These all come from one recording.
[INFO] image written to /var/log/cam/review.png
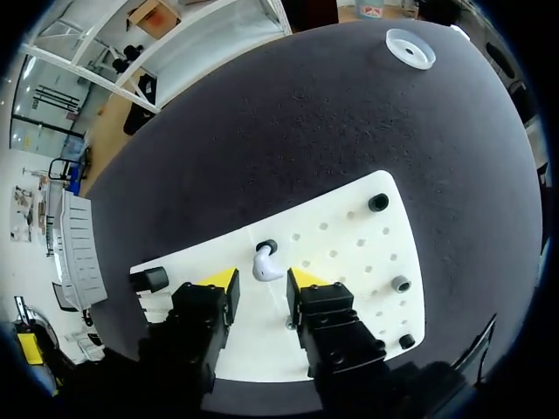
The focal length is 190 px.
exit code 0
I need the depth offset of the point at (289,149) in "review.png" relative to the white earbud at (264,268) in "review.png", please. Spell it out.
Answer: four centimetres
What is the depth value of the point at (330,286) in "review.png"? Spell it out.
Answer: eight centimetres
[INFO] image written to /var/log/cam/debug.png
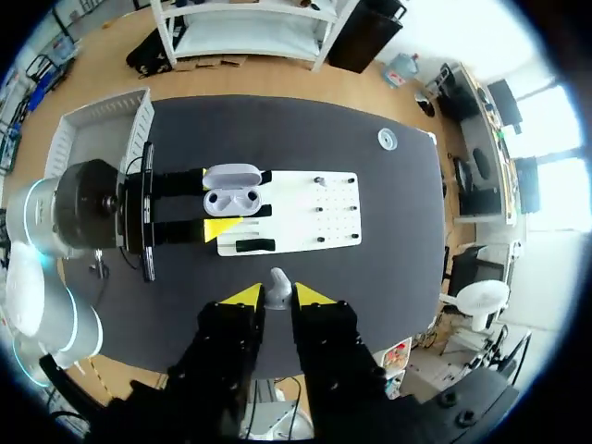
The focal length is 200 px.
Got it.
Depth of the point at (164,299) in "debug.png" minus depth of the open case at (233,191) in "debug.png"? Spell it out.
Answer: sixteen centimetres
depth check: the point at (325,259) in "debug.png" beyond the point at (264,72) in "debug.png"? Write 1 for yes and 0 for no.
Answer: 0
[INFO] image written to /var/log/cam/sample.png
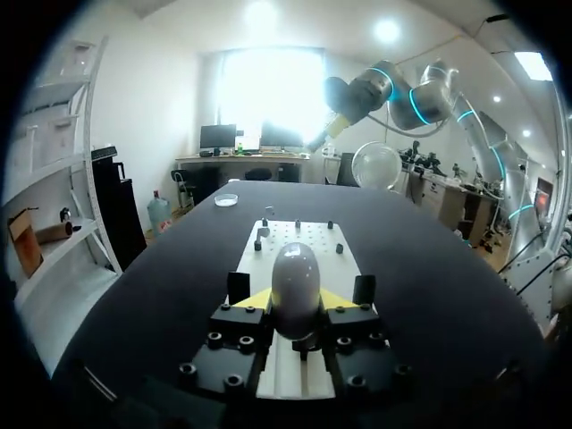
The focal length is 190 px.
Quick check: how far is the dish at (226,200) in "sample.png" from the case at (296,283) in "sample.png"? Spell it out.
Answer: forty-four centimetres
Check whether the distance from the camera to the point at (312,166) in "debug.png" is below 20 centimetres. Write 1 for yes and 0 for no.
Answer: 0
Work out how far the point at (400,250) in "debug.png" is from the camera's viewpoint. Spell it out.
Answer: forty-four centimetres
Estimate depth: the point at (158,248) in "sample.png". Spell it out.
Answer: twenty-five centimetres
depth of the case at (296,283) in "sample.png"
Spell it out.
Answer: eight centimetres
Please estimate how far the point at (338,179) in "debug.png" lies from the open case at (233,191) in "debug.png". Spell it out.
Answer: twenty-nine centimetres
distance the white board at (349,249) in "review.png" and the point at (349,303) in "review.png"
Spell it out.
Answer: five centimetres
